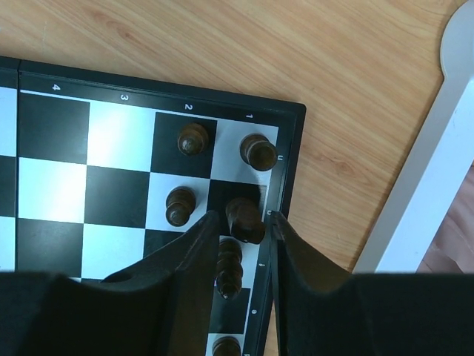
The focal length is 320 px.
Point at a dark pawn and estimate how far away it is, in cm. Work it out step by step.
Pixel: (258, 152)
Edges: (250, 164), (267, 139)
Apparent size = sqrt((267 - 250)^2 + (164 - 139)^2) = 30 px
True size ≈ 1.4 cm
Depth = focal length * true size / apparent size = 320 * 1.4 / 30 = 14.9 cm
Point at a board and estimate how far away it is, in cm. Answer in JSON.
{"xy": [67, 163], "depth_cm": 15.9}
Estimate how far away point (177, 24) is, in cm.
16.7
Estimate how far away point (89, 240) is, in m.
0.169
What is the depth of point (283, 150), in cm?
17.5
